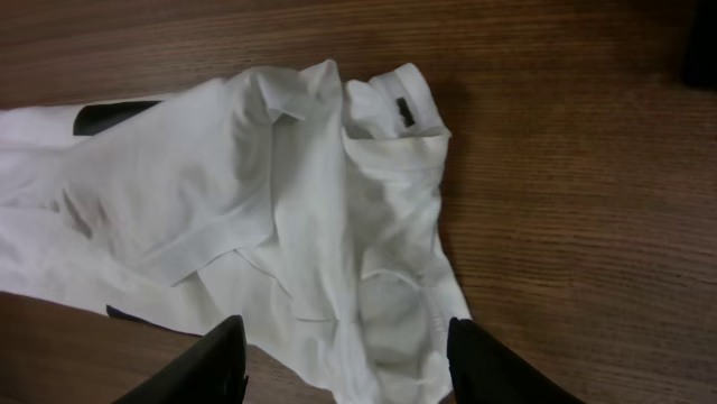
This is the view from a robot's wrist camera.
Tell me which of the point at (119, 58) and the point at (165, 373) sits nearer to the lens. the point at (165, 373)
So how far away from us is the point at (471, 48) in this picture (inches)? 7.0 inches
the depth at the point at (427, 255) (inches)? 7.0 inches
I want to know how far the point at (480, 309) is from the camera. Report lengths in inches. 7.2 inches
Checking: how far is the point at (378, 368) from my camera right now (inches)? 6.9 inches
Guess how far the point at (490, 34) is from the lens. Report lengths in inches. 6.9 inches
